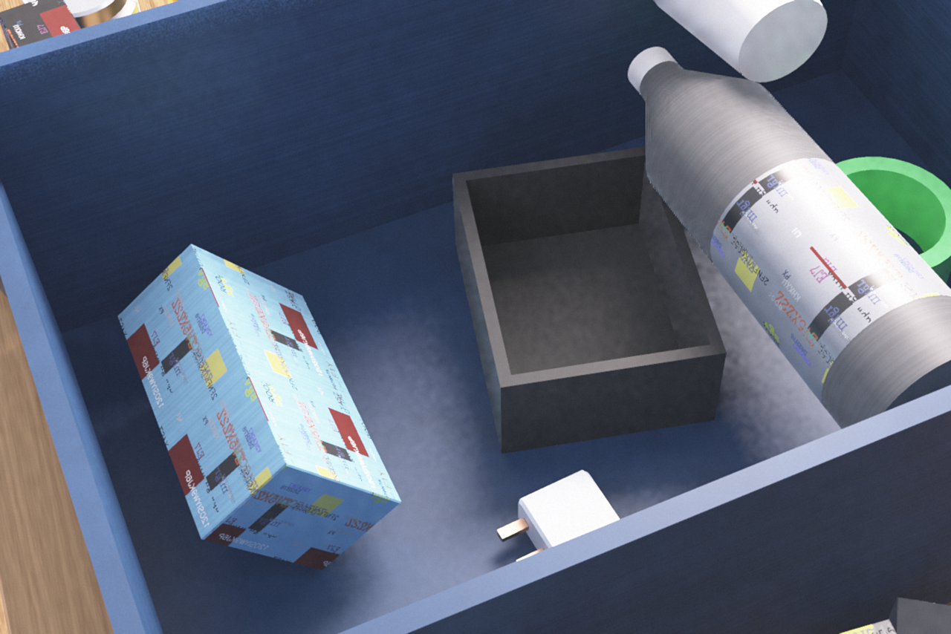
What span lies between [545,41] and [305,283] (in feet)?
0.72

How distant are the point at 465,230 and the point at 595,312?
0.341 feet

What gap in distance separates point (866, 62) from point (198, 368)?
53.1cm

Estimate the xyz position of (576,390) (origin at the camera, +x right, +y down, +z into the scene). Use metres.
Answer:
(0.057, 0.042, 0.841)

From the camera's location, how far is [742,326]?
93.3 centimetres

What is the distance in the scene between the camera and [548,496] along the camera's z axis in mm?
831

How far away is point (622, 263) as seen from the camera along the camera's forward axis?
96.4 cm

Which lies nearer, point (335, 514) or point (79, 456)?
point (79, 456)

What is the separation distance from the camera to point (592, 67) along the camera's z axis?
3.172ft

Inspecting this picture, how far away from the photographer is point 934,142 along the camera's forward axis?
3.276 feet

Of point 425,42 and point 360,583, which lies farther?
point 425,42

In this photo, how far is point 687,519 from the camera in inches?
23.60

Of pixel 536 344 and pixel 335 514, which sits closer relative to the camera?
pixel 335 514

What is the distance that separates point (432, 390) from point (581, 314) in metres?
0.11

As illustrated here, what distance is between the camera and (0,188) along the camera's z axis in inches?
30.18

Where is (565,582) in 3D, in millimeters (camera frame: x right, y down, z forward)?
(36, 106, 595)

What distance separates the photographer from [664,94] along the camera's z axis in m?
0.88
